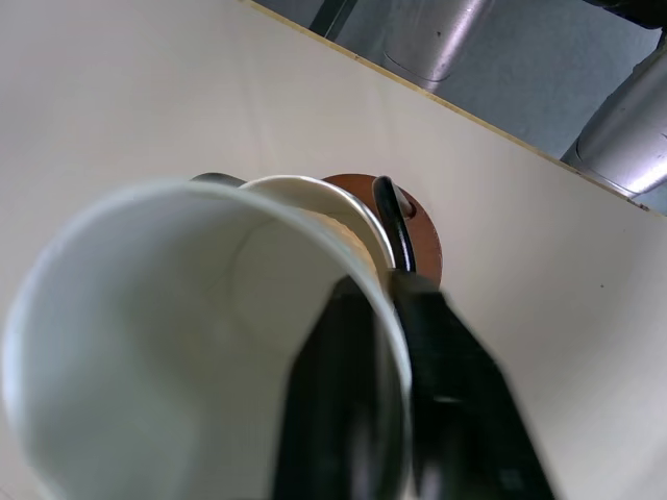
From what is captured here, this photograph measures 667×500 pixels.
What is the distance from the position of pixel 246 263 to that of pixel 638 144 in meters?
0.45

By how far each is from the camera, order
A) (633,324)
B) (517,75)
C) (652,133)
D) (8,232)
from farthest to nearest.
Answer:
(517,75)
(652,133)
(8,232)
(633,324)

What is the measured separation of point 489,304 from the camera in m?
0.24

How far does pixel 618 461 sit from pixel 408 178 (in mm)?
201

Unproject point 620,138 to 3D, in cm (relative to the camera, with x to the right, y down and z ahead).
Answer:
(29.4, -11.7, 41.6)

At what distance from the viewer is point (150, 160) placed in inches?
11.02

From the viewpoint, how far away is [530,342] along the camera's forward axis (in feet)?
0.78

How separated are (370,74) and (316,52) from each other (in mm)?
38

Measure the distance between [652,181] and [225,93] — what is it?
48.4 centimetres

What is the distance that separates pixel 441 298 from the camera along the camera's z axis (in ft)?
0.24

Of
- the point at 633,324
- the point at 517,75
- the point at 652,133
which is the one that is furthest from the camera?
the point at 517,75

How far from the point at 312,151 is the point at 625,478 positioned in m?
0.26

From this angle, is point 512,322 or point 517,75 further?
point 517,75

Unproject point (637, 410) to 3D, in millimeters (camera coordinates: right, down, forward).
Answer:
(169, 90, 226)

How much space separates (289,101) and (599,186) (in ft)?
0.63

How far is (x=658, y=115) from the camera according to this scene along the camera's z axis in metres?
0.37

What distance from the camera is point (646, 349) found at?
22.4 cm

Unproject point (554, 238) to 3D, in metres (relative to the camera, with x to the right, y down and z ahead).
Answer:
(0.126, -0.008, 0.233)

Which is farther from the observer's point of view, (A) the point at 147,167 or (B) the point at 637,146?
(B) the point at 637,146

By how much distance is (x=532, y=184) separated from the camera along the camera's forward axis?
9.27 inches

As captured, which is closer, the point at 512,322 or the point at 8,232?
the point at 512,322

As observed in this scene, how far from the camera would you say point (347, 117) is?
25.6 cm

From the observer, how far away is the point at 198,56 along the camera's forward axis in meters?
0.27
